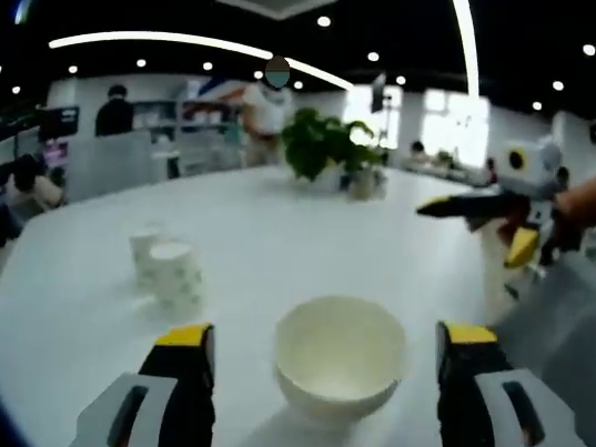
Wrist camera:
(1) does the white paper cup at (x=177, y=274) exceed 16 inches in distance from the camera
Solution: No.
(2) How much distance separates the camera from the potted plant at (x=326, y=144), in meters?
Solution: 0.726
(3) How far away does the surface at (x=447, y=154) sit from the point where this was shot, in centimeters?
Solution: 342.8
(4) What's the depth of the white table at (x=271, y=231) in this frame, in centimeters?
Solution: 50.4
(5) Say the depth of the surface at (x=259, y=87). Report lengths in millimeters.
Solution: 1433
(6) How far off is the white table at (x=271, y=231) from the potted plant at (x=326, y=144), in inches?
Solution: 14.9
